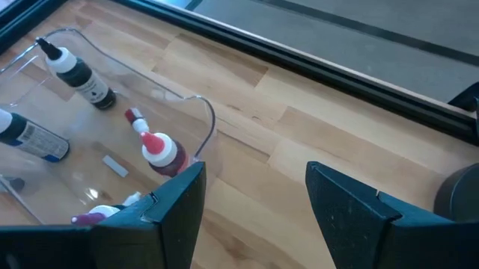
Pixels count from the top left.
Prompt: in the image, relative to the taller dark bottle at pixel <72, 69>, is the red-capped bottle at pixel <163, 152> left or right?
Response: right

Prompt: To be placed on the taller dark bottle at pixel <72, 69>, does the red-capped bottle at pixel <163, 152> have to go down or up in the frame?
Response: up

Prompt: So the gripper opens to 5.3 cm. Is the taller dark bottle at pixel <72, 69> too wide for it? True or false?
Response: false

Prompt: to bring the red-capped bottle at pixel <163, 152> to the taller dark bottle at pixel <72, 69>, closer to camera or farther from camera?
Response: farther

